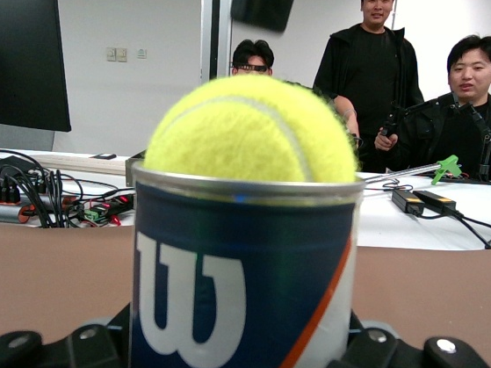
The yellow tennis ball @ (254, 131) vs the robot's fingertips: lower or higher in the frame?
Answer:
Higher
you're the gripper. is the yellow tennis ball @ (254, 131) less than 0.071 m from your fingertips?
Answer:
No
